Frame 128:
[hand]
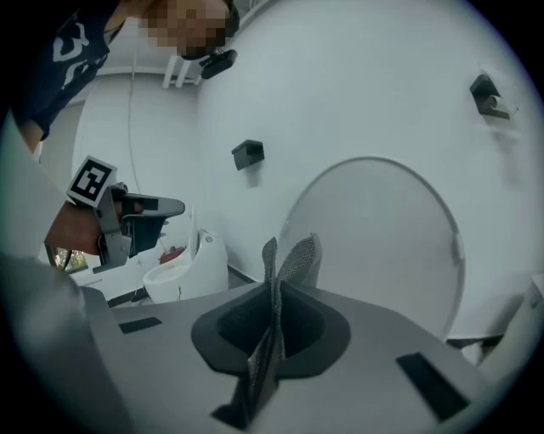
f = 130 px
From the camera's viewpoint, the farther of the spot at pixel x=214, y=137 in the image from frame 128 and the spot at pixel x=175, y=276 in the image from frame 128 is the spot at pixel x=214, y=137 in the image from frame 128.
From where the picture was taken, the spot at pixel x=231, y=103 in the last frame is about 84.2 centimeters away.
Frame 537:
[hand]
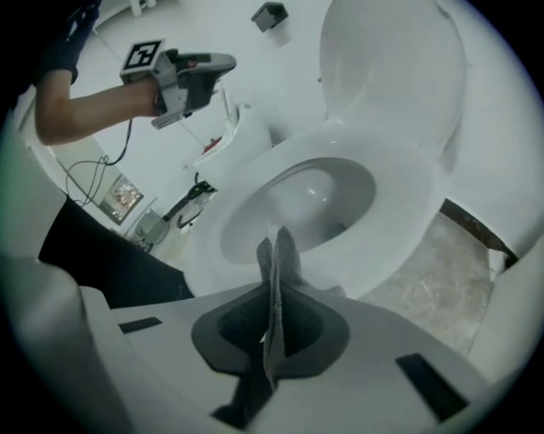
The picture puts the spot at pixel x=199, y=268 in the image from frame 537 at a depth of 17.9 centimeters.
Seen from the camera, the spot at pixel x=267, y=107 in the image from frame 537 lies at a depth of 98.8 centimeters.
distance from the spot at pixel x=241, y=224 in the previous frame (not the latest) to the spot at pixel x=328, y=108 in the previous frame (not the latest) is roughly 95.1 centimeters
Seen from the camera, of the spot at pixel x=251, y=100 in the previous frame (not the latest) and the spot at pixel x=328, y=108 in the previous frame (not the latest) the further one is the spot at pixel x=251, y=100 in the previous frame (not the latest).
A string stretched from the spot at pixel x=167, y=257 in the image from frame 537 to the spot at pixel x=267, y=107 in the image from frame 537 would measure 172.8 centimeters.
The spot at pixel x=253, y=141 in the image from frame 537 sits 86.8 centimeters from the camera.
